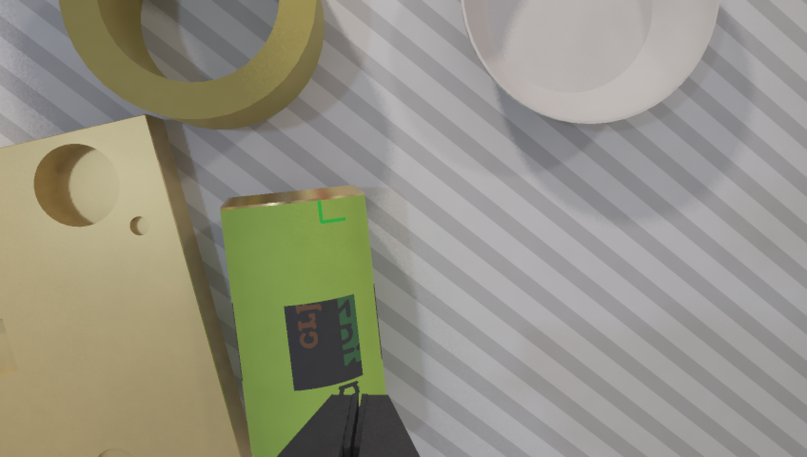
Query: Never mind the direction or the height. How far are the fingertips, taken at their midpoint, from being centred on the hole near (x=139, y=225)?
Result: 11.4 centimeters
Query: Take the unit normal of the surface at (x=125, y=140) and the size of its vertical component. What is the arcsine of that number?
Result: 90 deg
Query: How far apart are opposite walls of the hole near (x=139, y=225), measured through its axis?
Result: 0.9 centimeters
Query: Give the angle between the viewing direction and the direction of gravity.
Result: 6 deg
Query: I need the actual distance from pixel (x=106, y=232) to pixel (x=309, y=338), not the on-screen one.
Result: 11.5 centimeters
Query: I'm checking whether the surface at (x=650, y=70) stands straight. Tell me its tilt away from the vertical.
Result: 42 deg
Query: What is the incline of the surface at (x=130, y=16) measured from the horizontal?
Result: 90 deg
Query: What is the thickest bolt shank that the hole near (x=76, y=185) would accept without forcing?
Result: 3.9 centimeters
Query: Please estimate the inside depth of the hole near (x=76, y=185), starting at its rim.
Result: 2.0 centimeters
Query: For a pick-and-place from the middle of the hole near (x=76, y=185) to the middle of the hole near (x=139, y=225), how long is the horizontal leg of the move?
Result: 3.4 centimeters
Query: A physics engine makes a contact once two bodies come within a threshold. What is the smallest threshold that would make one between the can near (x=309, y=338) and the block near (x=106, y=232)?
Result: 1.1 centimeters
